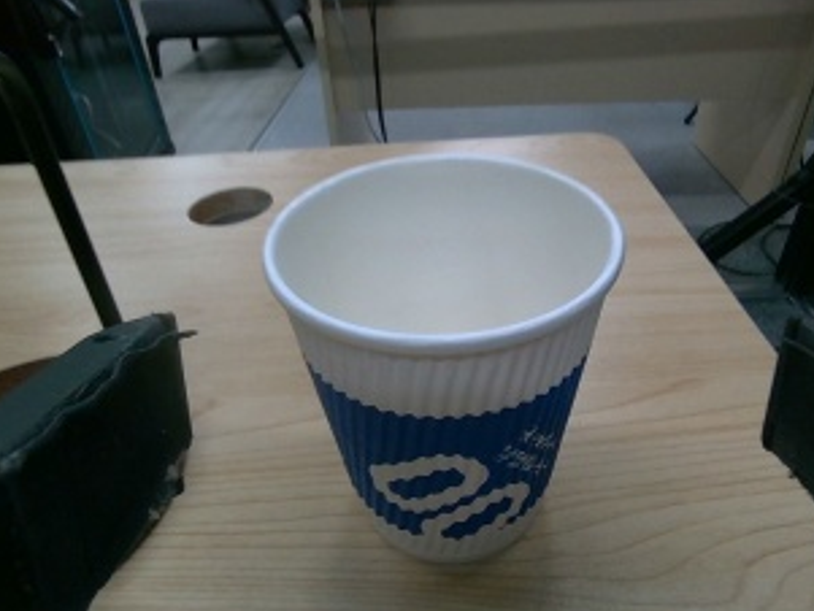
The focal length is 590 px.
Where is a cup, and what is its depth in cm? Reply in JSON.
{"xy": [444, 355], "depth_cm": 10.4}
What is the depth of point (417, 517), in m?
0.147
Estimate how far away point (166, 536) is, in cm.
17.5
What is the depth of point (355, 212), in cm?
16.2
